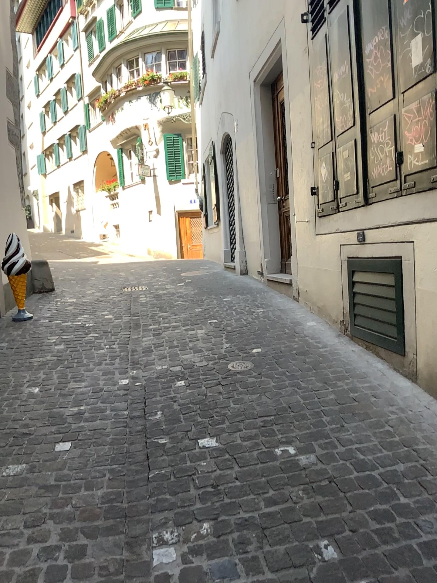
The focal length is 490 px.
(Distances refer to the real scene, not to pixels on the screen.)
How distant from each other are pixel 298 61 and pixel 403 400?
347 cm

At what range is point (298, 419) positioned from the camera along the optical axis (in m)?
2.69

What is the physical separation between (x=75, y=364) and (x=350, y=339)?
7.32ft

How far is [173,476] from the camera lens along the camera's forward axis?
2279 millimetres

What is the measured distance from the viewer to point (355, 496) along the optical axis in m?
2.01

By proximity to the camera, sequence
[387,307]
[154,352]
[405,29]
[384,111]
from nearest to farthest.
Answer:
[405,29] < [384,111] < [387,307] < [154,352]

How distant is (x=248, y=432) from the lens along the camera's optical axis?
8.52ft

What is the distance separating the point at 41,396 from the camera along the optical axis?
3.25m

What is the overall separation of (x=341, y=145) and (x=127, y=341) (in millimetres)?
2454

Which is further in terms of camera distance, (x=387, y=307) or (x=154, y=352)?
(x=154, y=352)

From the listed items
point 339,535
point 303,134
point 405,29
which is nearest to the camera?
point 339,535

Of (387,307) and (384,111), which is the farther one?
(387,307)

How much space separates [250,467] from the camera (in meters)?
2.29

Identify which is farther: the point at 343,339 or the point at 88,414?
the point at 343,339

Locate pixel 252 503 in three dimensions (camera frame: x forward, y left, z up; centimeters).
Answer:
(203, -14, -89)

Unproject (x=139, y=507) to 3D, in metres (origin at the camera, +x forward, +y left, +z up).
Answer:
(2.07, 0.34, -0.93)

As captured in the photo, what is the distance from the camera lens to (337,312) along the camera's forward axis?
4281mm

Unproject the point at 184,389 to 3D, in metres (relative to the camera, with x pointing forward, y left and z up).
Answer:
(3.25, 0.23, -0.67)

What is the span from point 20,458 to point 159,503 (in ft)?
2.83

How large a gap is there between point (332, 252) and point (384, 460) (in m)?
2.29

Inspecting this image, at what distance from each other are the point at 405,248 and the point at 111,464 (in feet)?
6.93

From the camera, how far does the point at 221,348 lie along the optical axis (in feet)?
13.1

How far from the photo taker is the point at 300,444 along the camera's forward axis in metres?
2.44
